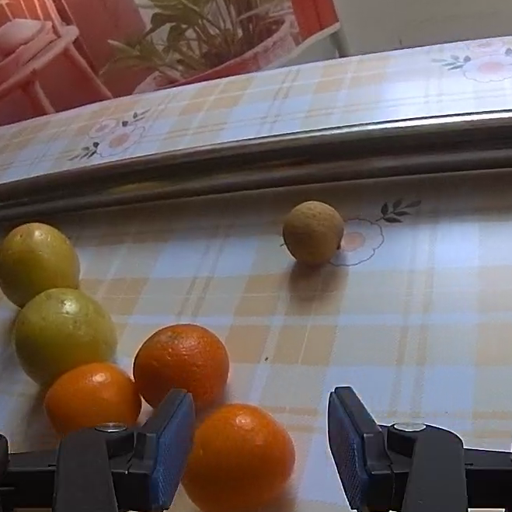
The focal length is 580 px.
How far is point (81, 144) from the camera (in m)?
0.441
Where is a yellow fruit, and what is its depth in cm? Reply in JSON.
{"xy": [35, 259], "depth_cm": 28.4}
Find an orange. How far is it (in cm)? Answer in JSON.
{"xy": [186, 358], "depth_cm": 21.4}
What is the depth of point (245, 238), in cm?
29.3
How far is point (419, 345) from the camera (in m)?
0.215
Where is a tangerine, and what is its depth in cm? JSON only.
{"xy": [242, 460], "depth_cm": 17.5}
